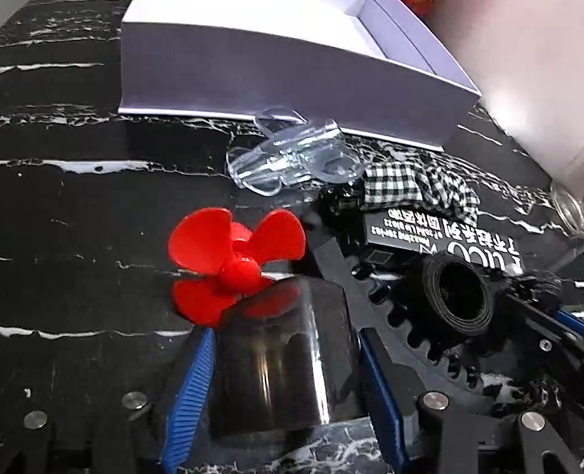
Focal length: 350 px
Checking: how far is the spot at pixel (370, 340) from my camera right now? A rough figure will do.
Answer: 0.10 m.
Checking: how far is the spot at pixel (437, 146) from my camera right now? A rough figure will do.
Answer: 0.24 m.
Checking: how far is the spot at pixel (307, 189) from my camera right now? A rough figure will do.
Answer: 0.18 m.
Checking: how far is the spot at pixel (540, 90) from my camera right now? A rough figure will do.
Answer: 0.27 m.
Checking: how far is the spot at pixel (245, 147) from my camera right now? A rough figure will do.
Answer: 0.18 m.
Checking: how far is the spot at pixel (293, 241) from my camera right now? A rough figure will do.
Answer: 0.12 m.
